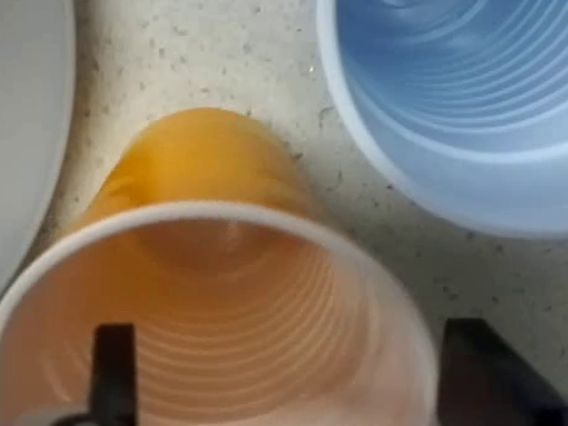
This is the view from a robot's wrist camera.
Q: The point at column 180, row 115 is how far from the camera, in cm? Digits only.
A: 26.8
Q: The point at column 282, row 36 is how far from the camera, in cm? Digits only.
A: 27.3
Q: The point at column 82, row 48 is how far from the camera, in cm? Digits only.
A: 26.5
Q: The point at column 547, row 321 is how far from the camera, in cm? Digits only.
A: 31.3
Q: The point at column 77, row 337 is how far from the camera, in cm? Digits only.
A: 19.6
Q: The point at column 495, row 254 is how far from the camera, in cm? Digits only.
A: 30.3
